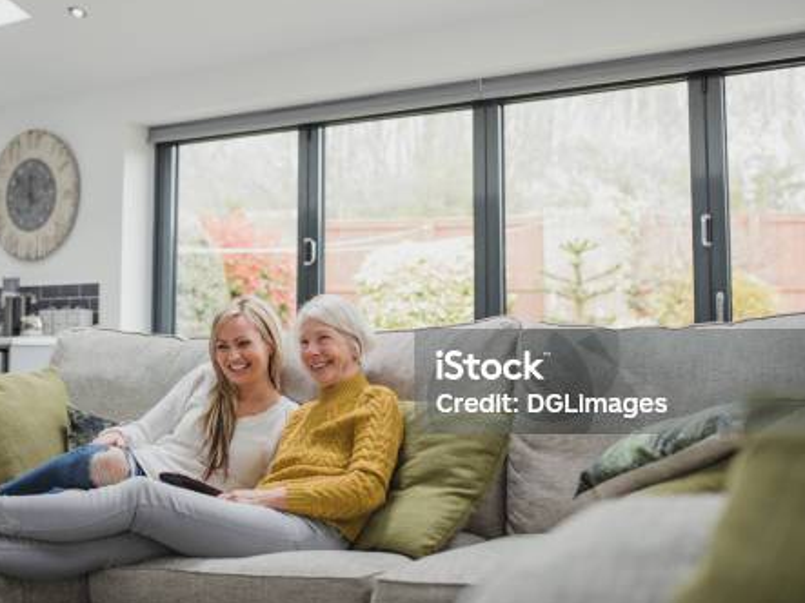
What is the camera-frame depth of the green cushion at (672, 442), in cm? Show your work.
Edges: (581, 474), (746, 408)
Real span across the line of sight ≈ 35.8 cm
Span in pixels = sqrt((746 - 581)^2 + (474 - 408)^2) = 178 px
Focal length ≈ 910 px
Depth = focal length * real span / span in pixels = 910 * 35.8 / 178 = 183.0 cm
